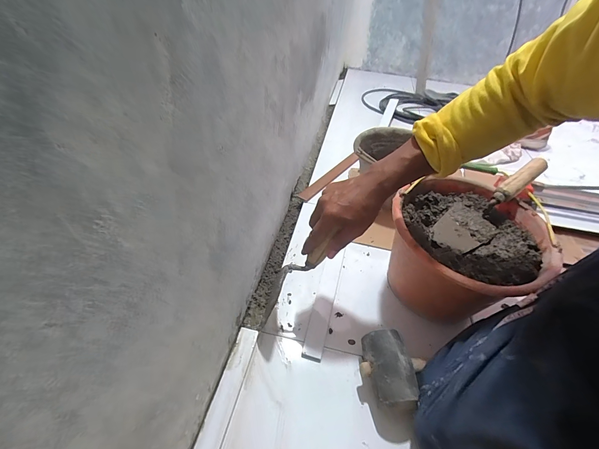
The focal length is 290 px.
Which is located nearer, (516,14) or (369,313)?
(369,313)

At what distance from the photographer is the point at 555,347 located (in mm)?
311

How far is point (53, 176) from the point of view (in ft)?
0.442

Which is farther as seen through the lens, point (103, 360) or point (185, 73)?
point (185, 73)

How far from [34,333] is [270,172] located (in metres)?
0.432

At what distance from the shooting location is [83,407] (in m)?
0.180

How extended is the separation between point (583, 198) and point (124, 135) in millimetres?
1100

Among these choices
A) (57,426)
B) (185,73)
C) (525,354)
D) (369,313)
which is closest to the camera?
(57,426)

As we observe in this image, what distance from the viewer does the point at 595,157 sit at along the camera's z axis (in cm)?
106.8

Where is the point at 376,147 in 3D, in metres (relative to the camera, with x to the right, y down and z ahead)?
(0.240, -0.239, 0.895)

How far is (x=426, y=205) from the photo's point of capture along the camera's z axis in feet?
1.979

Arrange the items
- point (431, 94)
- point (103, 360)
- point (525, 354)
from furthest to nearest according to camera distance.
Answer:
point (431, 94)
point (525, 354)
point (103, 360)

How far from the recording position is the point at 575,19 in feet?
0.814

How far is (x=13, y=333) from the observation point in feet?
0.428

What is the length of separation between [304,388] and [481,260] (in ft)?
1.140

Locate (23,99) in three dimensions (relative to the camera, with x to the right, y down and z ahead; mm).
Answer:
(-111, -51, 116)

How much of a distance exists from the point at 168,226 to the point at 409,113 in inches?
54.87

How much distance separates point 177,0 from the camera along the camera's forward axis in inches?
7.79

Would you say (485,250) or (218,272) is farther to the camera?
(485,250)

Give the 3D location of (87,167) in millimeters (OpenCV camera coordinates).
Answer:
(-112, -30, 152)

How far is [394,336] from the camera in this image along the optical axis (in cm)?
47.0

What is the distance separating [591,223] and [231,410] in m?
1.006

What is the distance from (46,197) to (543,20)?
2304mm
